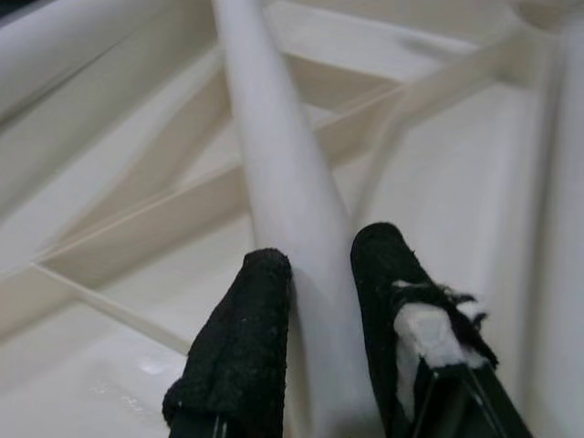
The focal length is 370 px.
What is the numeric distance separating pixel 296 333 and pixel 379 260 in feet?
0.101

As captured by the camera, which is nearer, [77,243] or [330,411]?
[330,411]

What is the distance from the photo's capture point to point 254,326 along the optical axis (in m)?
0.065

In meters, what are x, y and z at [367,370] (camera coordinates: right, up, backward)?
(0.015, -0.032, -0.078)

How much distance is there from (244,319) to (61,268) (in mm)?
125

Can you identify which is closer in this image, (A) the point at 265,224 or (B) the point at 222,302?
(B) the point at 222,302

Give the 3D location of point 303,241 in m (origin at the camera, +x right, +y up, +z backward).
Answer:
(0.002, -0.007, -0.102)

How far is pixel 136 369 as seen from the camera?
142 mm

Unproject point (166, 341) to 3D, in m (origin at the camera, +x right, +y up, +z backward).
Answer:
(-0.052, -0.050, -0.146)

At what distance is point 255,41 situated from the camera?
6.28 inches

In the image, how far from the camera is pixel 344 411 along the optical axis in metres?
0.074

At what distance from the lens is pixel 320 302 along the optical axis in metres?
0.092

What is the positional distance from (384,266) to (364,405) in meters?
0.028

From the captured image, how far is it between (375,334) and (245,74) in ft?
0.383

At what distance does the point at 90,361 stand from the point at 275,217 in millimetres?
100

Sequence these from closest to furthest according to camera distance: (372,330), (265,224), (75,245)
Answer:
(372,330)
(265,224)
(75,245)

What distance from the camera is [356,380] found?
78 millimetres

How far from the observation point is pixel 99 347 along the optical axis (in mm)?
147

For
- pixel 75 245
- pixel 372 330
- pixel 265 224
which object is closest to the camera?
pixel 372 330

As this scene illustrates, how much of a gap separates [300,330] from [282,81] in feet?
0.324

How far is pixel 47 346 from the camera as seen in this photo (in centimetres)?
14.7

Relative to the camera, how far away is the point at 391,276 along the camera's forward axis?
0.068 m

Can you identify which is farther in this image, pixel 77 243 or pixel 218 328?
pixel 77 243
